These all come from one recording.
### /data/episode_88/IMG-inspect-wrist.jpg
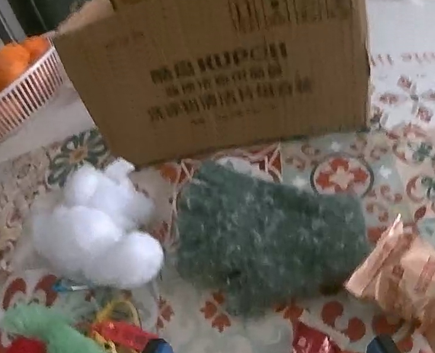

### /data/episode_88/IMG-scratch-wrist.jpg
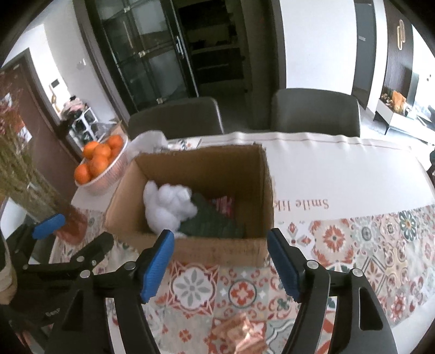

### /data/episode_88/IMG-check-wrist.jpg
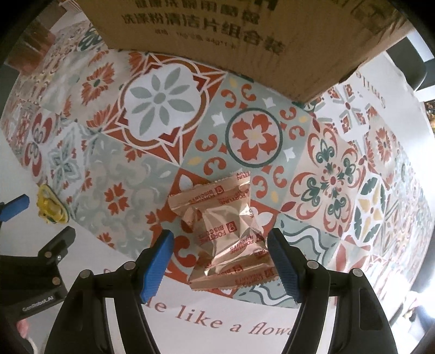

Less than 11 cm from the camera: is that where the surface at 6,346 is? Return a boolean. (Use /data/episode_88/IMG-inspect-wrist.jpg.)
False
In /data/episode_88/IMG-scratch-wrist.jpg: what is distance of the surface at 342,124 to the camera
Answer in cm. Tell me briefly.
The surface at 342,124 is at a depth of 45.8 cm.
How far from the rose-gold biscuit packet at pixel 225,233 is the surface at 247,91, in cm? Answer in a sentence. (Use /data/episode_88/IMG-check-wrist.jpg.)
Between the surface at 247,91 and the rose-gold biscuit packet at pixel 225,233, the distance is 12.3 cm.
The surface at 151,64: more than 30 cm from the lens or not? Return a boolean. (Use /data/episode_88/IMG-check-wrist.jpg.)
False
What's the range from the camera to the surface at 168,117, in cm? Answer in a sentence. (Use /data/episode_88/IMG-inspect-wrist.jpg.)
In camera coordinates, the surface at 168,117 has a depth of 30.5 cm.
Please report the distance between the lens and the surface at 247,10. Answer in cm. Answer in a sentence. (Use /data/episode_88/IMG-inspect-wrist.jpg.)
The z-distance from the camera to the surface at 247,10 is 23.3 cm.
